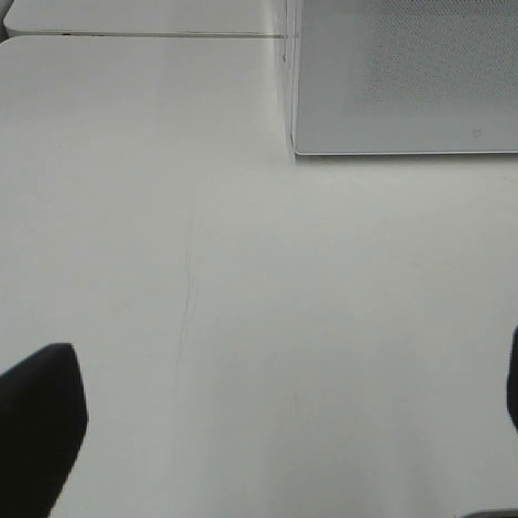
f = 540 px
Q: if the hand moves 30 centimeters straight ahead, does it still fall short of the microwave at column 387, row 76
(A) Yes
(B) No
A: A
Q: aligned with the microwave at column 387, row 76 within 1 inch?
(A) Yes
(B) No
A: B
